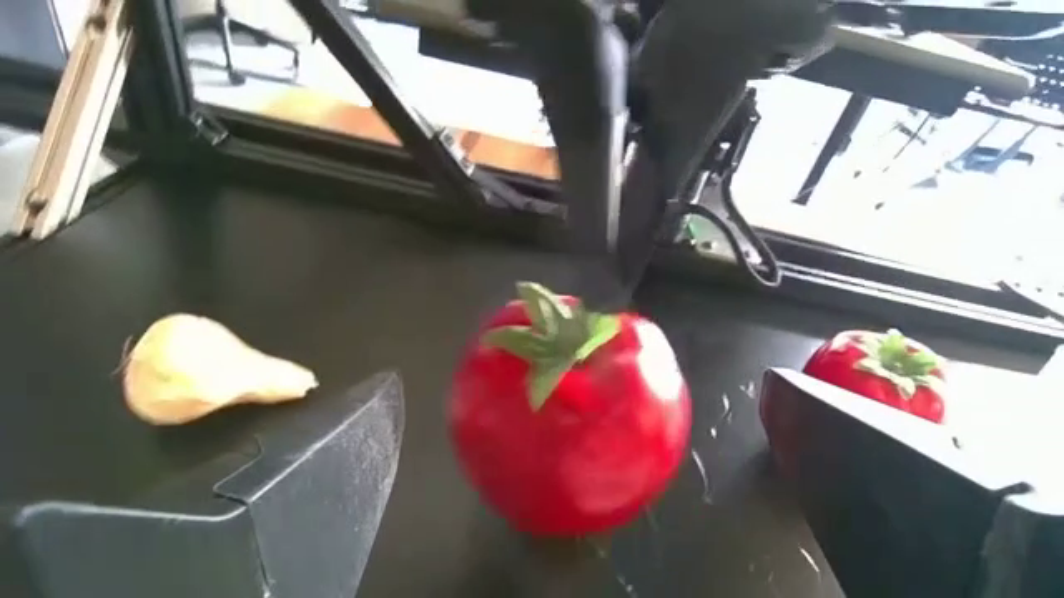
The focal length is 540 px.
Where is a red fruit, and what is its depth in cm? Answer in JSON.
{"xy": [571, 399], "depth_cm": 13.6}
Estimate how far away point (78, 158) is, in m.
0.319
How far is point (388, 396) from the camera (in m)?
0.094
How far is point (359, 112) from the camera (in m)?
0.489
